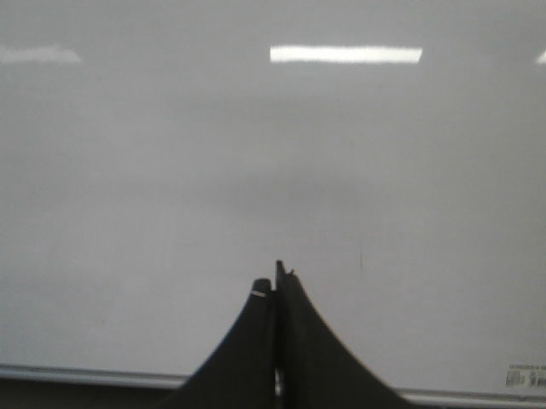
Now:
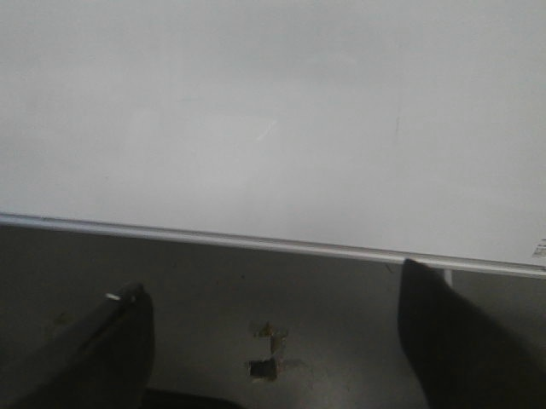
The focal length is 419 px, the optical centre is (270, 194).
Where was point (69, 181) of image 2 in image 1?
[69, 329]
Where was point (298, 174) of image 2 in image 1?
hidden
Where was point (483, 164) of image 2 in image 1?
[437, 297]
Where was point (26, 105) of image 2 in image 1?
[47, 257]
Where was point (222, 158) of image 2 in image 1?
[212, 299]
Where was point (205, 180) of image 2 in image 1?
[196, 321]
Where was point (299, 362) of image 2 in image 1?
out of view
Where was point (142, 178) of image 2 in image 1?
[138, 323]
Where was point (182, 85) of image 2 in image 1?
[183, 235]
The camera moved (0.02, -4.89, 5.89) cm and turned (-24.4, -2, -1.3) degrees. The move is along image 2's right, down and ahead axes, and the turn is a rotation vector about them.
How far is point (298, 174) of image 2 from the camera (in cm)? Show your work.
Same point in image 1: hidden, so can't triangulate
Depth ~ 37.8 cm
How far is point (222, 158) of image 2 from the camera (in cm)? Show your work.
Same point in image 1: (212, 299)
Lens distortion: small
With the camera's turn undone = (212, 299) rotated by (24.4, 2, 1.3) degrees = (227, 116)
Parallax in y = 116 - 158 = -42 px
Pixels from centre = 116 - 194 = -78 px
Depth = (focal length * move down - pixels from centre * move ahead) / parallax = (419 * (-4.89) - (-78) * 5.89) / (-42) = (-2048.91 - (-459.42)) / (-42) = -1589.49 / (-42) = 37.8 cm
